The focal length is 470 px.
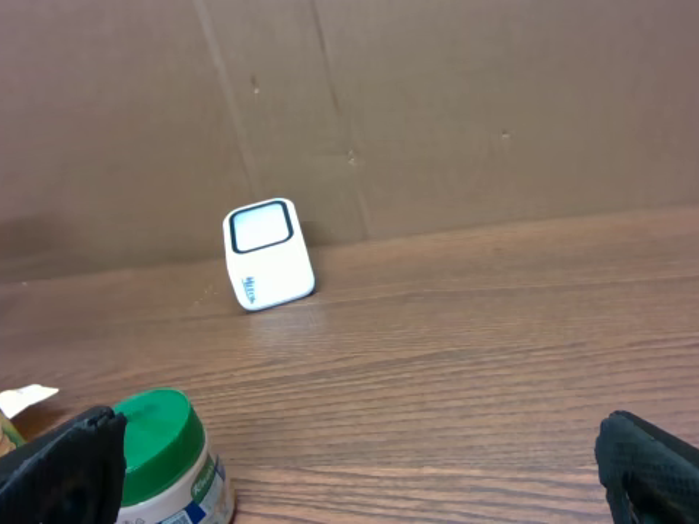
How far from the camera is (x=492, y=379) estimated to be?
14.03 inches

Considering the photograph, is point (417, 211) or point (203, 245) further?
point (203, 245)

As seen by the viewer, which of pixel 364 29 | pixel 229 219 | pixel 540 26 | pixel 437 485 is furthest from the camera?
pixel 229 219

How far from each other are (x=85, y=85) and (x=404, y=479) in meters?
0.654

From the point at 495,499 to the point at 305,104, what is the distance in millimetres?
486

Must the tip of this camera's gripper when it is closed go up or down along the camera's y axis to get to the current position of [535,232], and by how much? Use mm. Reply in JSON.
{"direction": "up", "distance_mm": 71}

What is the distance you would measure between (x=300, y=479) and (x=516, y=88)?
1.494ft

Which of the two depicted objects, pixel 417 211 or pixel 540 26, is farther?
pixel 417 211

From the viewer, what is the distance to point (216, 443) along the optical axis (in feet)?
1.207

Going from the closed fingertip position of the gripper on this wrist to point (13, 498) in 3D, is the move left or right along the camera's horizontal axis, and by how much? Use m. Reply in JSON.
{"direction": "left", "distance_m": 0.052}

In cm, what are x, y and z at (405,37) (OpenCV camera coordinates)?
(6.3, -25.3, 52.6)

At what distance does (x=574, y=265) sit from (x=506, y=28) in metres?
0.264

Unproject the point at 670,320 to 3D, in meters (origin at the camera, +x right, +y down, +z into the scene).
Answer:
(0.258, 0.048, 0.365)

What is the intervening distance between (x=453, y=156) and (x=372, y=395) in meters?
0.330

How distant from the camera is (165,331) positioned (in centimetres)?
55.1

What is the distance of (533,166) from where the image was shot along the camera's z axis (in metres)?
0.557

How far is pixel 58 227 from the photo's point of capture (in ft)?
2.592

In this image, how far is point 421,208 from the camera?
0.618 metres

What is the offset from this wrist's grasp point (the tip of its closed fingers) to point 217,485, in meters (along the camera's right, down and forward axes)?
(-0.083, 0.100, 0.192)

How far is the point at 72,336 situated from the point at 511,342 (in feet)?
1.710

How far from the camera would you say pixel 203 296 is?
24.17 inches

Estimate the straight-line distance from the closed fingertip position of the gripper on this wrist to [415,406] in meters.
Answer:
0.271

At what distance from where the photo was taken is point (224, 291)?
61.2 centimetres

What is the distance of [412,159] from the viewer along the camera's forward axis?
1.936ft

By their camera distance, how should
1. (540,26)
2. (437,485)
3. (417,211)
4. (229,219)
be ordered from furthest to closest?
(417,211) > (229,219) > (540,26) > (437,485)

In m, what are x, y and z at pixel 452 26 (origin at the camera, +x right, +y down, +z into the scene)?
(0.113, -0.258, 0.510)

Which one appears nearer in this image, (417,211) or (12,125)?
(417,211)
